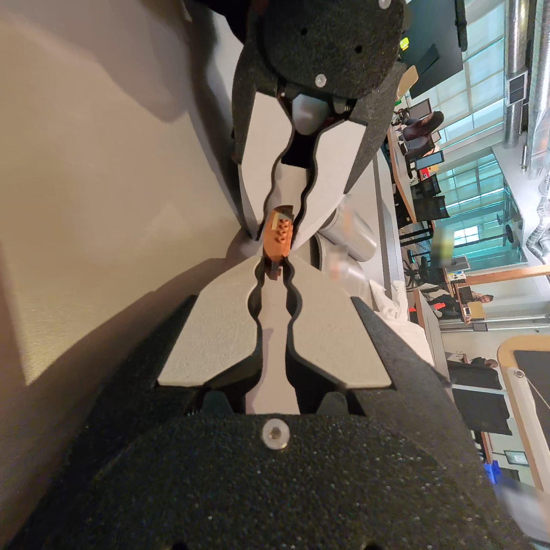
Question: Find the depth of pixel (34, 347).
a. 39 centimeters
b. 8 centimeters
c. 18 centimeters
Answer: b

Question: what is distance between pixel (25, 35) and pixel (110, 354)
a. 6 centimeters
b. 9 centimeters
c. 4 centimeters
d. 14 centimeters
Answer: d

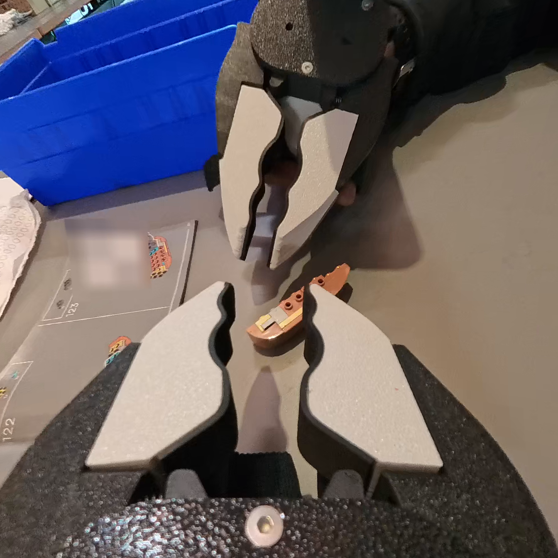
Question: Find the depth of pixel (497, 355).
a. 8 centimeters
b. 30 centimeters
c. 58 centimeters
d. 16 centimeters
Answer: d

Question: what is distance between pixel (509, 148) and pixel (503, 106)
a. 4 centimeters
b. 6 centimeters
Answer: b

